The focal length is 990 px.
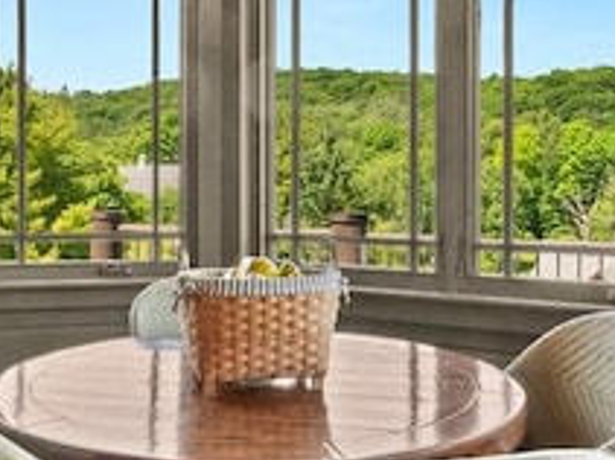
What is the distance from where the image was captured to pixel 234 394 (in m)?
1.97

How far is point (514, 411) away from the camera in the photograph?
1.85 metres

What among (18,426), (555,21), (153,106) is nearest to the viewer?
(18,426)

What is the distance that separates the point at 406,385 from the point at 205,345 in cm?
43

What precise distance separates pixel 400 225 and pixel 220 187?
2.45 feet

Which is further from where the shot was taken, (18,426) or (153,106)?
(153,106)

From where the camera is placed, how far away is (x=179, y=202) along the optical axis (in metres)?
3.90

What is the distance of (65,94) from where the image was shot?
380 cm

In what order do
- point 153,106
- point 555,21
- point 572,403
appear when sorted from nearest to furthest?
point 572,403
point 555,21
point 153,106

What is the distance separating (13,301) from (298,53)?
4.66 ft

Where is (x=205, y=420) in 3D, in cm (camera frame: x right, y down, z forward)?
(-18, 33, 177)

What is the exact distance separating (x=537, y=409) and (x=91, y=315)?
1979 mm

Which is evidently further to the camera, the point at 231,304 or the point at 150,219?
the point at 150,219

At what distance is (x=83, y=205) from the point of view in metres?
3.85

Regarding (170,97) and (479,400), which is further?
(170,97)

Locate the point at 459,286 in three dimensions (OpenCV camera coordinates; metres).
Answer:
(0.52, 0.19, 3.44)

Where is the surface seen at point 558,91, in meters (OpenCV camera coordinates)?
(0.83, -0.46, 3.29)

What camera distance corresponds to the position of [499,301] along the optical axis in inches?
129

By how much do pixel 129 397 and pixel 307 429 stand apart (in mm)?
418

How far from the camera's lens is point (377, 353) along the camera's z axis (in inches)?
95.3

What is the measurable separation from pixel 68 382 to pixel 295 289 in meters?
0.53

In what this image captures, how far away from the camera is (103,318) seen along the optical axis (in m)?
3.78

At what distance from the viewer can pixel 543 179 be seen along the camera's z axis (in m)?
3.33
